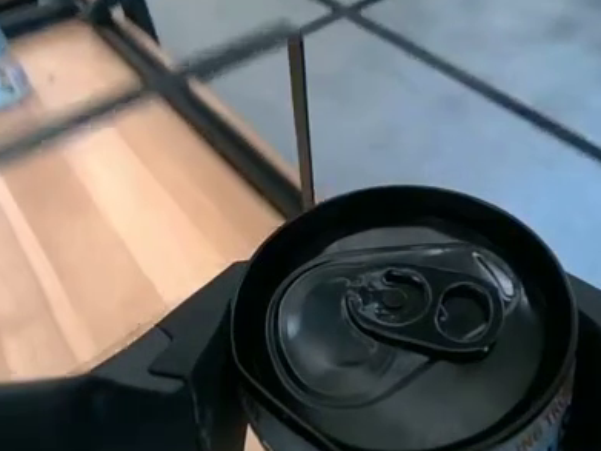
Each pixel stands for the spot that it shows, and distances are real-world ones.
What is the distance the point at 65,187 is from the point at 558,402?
1.342 feet

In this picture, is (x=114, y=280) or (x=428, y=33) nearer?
(x=114, y=280)

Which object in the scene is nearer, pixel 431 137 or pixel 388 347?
pixel 388 347

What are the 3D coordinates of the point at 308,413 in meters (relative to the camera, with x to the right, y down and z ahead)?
(0.001, 0.028, 0.076)

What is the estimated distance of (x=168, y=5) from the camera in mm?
2274

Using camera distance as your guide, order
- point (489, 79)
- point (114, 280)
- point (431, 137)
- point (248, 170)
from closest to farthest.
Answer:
point (114, 280) < point (248, 170) < point (431, 137) < point (489, 79)

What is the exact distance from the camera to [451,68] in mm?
1846

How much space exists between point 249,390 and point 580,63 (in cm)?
214.3

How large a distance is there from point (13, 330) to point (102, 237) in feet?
0.266

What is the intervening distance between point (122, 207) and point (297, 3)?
6.863 ft

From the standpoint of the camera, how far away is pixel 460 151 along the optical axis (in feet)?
5.125

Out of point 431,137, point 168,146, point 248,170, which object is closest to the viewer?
point 248,170

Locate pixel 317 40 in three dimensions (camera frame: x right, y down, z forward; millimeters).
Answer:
(72, -761, 2027)

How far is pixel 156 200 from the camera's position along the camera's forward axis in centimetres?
39.2

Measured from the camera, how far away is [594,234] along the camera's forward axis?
1322 millimetres

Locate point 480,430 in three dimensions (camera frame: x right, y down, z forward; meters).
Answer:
(0.026, 0.029, 0.070)

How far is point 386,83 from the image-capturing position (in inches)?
71.24

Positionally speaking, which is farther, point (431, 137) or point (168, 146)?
point (431, 137)

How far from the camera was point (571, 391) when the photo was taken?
0.072m

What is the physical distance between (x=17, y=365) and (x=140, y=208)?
0.131 meters

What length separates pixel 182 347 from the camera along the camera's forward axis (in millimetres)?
71

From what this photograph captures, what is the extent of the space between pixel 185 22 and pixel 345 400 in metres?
2.349

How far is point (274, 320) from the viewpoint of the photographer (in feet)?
0.286
